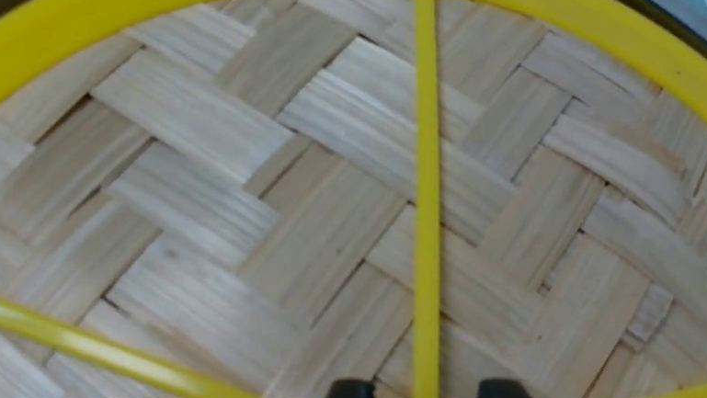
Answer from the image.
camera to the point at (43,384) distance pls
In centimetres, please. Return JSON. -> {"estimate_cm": 11.3}
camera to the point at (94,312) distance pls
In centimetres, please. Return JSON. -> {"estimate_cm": 11.7}
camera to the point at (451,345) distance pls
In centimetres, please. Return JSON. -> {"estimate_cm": 11.8}
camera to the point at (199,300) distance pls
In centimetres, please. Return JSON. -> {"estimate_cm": 11.8}
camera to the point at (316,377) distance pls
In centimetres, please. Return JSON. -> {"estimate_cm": 11.5}
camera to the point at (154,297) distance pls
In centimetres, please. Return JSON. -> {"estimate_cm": 11.8}
